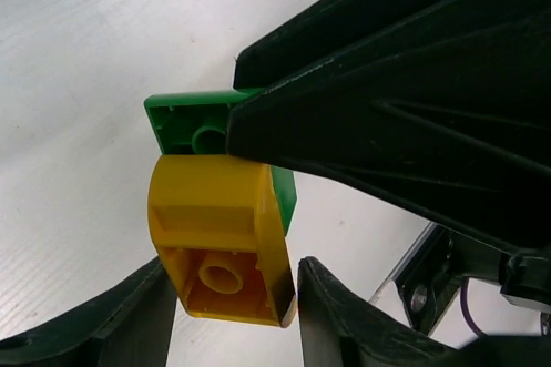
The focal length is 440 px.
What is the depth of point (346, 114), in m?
0.091
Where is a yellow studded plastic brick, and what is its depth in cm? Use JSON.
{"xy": [215, 224], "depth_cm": 11.6}
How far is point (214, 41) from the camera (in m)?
0.238
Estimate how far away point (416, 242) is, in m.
0.427
